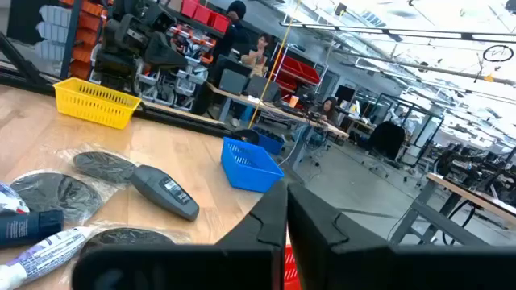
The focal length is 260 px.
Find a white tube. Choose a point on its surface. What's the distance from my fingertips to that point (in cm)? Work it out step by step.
Where the fingertips would meet: pixel (285, 193), depth ≈ 10.9 cm
White tube: pixel (51, 253), depth ≈ 23.9 cm
Forward = object depth - fingertip depth = 23.9 - 10.9 = 13.0 cm
Right of the fingertips ≈ -20.2 cm
Down from the fingertips ≈ 7.8 cm
Straight-line distance = √(forward² + right² + down²) = √(13.0² + (-20.2)² + 7.8²) = 25.3 cm
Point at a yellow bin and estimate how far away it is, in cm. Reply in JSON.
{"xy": [90, 101], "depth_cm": 53.2}
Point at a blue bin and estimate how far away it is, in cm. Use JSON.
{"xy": [253, 171], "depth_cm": 52.3}
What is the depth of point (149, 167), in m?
0.401
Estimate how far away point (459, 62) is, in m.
3.980
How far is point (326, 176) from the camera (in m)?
3.455
